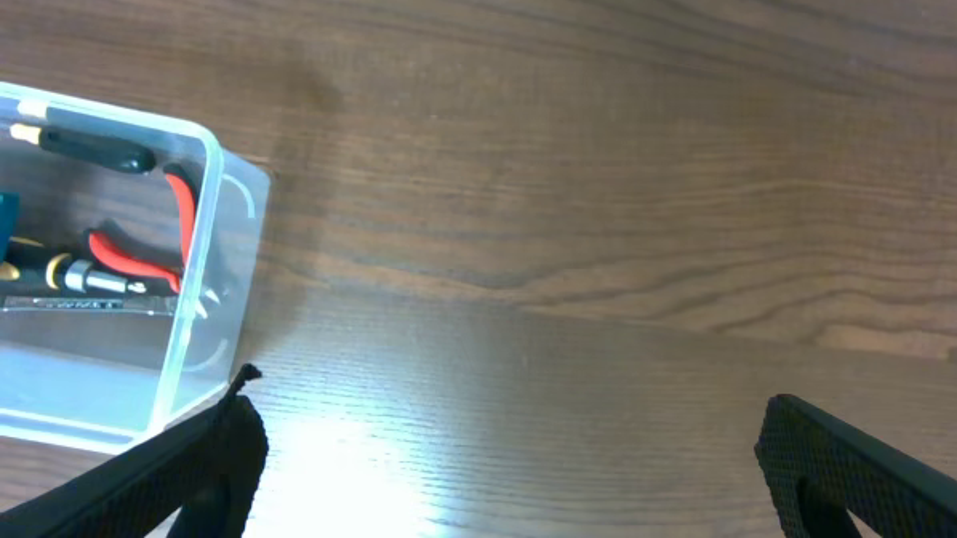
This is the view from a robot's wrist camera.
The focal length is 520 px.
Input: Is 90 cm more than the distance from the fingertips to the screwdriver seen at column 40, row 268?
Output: Yes.
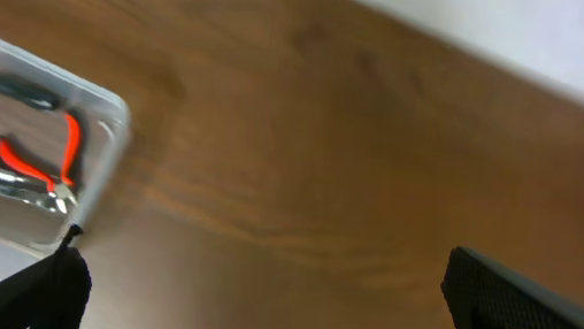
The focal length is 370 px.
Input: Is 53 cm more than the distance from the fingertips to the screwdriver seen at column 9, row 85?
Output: Yes.
